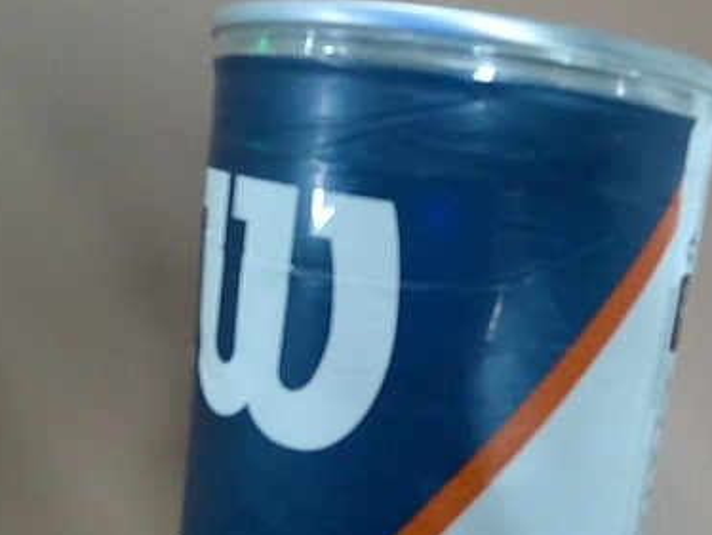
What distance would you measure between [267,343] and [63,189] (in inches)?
8.23

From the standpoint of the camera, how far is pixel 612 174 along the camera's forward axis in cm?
8.6

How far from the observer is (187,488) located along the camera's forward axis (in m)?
0.11

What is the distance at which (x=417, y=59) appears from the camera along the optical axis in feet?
0.27

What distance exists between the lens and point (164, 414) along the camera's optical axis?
0.27 metres

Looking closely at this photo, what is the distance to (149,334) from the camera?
0.891 ft

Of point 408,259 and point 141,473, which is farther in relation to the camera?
point 141,473

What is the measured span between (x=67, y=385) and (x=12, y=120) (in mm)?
97

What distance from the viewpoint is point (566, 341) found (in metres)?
0.09

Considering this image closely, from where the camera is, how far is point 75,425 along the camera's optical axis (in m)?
0.27

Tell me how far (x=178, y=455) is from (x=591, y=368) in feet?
0.69

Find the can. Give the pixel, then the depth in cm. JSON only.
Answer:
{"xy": [444, 389], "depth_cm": 8.6}

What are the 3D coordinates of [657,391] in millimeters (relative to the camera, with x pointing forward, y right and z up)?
(98, 42, -17)

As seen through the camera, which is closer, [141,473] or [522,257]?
[522,257]

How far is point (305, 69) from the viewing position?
8.7 centimetres

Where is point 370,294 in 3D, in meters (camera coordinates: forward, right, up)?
(0.086, 0.002, -0.003)

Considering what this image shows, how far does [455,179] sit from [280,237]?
23 mm
